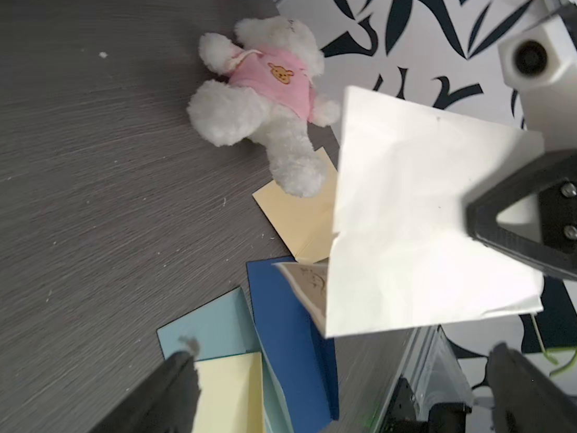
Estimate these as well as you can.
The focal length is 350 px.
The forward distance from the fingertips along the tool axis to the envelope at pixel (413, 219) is 68 mm.
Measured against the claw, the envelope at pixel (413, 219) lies right.
